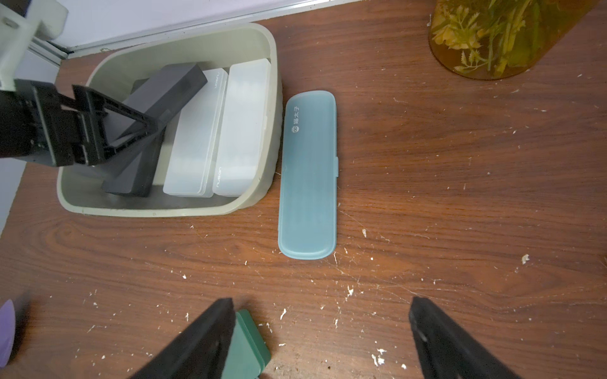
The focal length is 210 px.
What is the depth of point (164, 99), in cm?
32.1
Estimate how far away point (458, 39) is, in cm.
25.2
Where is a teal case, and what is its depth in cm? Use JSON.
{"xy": [307, 177], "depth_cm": 28.2}
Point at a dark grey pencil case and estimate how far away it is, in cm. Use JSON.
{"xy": [171, 94], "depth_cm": 32.4}
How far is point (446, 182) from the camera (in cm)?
25.9
